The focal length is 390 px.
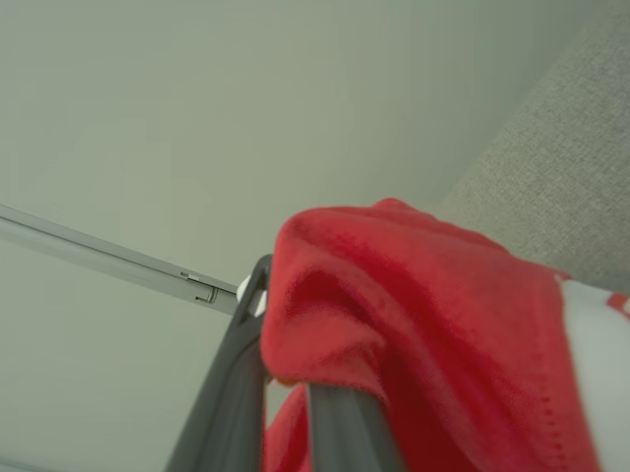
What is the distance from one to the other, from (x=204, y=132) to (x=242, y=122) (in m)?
0.05

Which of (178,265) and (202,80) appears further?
(178,265)

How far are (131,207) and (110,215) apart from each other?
36 mm

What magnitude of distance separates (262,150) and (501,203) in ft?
1.07

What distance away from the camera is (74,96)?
44.8 cm

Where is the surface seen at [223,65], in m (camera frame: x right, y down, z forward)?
(-0.105, -0.198, 0.448)

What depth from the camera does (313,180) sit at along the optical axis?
545mm

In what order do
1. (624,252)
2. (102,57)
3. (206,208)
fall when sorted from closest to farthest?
(624,252)
(102,57)
(206,208)

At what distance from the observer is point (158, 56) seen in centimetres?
43.4

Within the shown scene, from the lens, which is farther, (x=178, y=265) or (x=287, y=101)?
(x=178, y=265)

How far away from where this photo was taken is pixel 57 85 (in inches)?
17.30

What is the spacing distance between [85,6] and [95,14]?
1.3 centimetres

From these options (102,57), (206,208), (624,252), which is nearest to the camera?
(624,252)

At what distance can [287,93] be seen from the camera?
47.3 cm

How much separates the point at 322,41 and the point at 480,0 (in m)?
0.17

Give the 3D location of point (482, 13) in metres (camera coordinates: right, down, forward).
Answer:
(0.179, -0.239, 0.437)

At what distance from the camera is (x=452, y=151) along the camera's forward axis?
1.739ft

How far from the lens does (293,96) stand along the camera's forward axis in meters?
0.48

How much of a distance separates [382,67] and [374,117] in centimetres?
6.0

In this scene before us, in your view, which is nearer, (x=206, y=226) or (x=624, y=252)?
(x=624, y=252)

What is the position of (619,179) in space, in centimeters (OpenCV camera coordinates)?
(13.7, -2.6, 19.0)

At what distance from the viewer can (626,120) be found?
0.658 feet

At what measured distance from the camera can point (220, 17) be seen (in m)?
0.42
